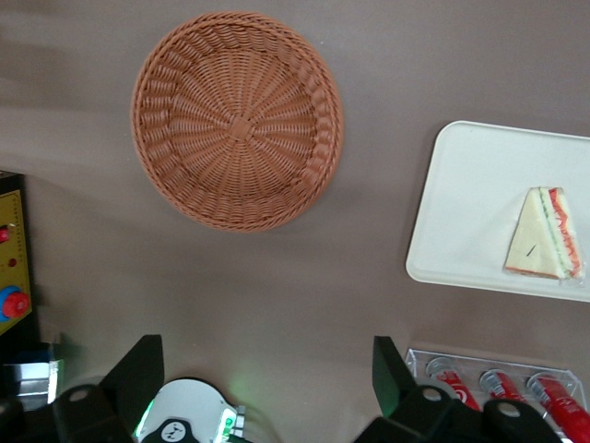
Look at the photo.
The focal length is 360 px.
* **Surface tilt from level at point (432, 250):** 0°
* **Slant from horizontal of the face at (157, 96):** 57°
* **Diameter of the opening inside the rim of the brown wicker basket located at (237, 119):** 11 inches
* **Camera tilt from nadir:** 19°
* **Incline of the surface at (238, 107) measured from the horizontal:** 3°
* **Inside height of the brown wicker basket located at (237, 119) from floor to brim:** 2 inches
